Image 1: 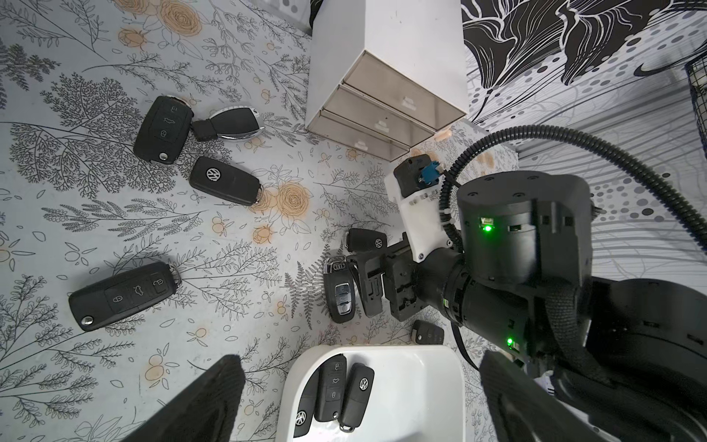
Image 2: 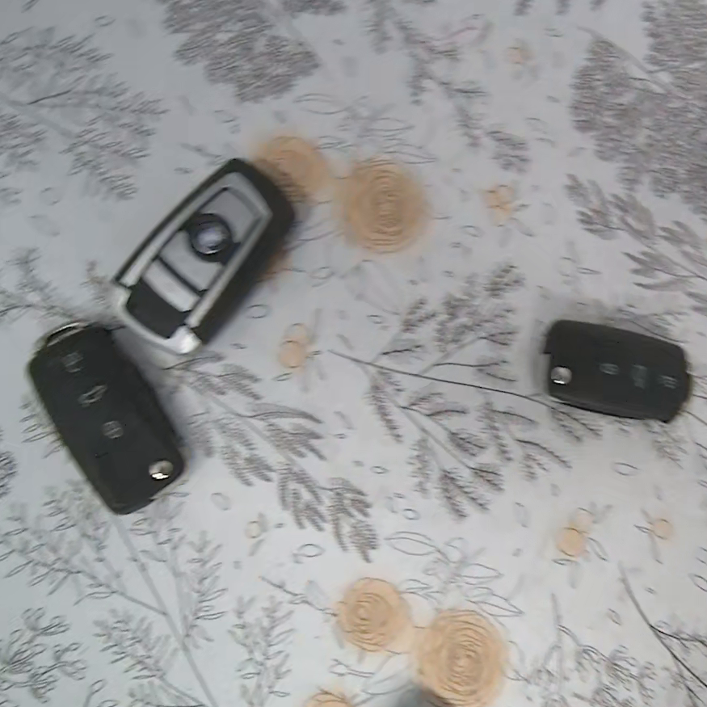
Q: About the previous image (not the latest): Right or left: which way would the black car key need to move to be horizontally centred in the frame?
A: Right
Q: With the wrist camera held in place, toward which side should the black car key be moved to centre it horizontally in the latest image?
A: Left
